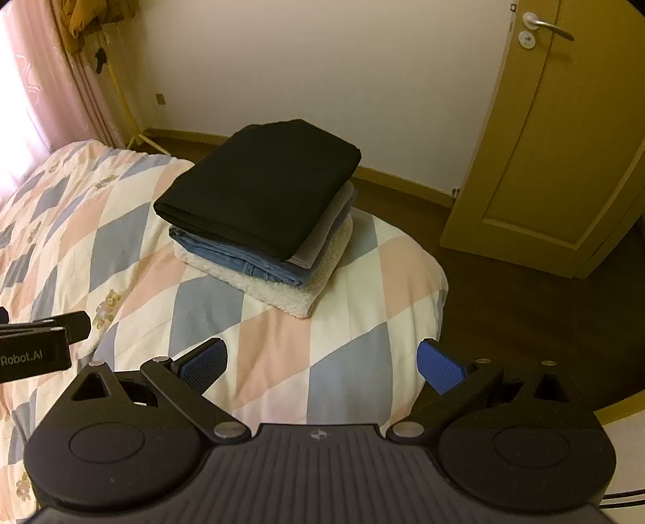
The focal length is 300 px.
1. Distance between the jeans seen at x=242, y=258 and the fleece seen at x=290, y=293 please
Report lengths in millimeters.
Looks like 88 mm.
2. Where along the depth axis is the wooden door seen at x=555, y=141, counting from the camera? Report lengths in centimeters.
The depth is 68.8 cm.
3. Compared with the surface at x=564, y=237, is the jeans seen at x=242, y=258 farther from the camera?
Nope.
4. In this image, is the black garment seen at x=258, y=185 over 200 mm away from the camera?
Yep.
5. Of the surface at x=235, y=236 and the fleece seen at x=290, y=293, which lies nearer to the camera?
The surface at x=235, y=236 is nearer.
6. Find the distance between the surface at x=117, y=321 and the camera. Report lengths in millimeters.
452 mm, roughly.
